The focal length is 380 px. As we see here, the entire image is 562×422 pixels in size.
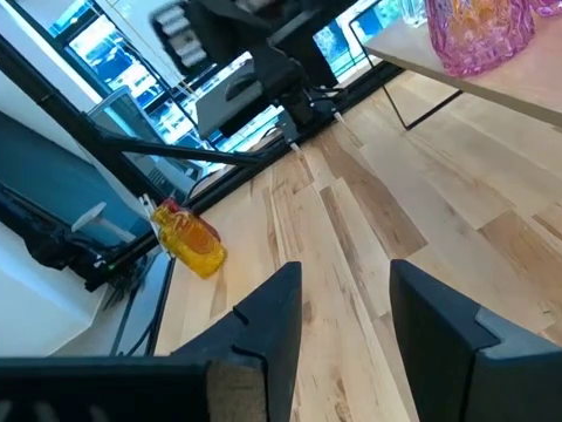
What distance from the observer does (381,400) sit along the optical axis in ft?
0.976

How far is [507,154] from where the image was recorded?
15.76 inches

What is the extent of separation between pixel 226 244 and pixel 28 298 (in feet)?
9.683

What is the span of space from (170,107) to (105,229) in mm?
1951

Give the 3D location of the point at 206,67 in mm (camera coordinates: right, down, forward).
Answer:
(-64, -126, 339)

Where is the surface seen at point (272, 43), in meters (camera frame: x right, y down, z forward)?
(-0.023, -0.481, 1.098)

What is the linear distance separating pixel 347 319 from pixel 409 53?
280mm

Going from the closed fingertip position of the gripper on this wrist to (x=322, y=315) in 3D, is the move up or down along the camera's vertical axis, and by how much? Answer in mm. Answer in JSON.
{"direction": "down", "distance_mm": 94}

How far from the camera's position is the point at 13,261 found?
2.964 metres

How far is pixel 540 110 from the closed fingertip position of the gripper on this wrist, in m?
0.178

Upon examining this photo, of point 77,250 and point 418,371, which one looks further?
point 77,250

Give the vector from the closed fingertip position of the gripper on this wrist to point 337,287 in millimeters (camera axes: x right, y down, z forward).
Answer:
(45, 67, 312)

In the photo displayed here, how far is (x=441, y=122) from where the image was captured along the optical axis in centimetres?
52.7

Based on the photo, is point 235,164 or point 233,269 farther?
point 235,164

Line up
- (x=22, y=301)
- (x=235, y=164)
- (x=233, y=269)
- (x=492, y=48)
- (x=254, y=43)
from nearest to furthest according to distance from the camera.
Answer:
(x=492, y=48) → (x=254, y=43) → (x=233, y=269) → (x=235, y=164) → (x=22, y=301)

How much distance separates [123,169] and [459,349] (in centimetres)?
81.1

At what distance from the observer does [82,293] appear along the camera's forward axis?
10.806ft

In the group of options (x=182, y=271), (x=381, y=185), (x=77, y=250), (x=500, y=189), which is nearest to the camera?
(x=500, y=189)

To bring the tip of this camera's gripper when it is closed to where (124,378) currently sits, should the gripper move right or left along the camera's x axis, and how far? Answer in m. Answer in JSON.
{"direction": "left", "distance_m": 0.034}

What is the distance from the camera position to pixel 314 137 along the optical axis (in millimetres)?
776

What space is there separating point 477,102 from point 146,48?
345.8 cm

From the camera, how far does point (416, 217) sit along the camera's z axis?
0.421 metres

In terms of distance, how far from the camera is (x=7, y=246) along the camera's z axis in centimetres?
300.4

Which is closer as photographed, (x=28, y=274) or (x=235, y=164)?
(x=235, y=164)

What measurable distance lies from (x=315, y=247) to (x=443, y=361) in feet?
1.424

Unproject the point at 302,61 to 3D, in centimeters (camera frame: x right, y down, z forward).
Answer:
(6.7, -44.3, 112.4)

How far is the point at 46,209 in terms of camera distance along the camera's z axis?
113.84 inches
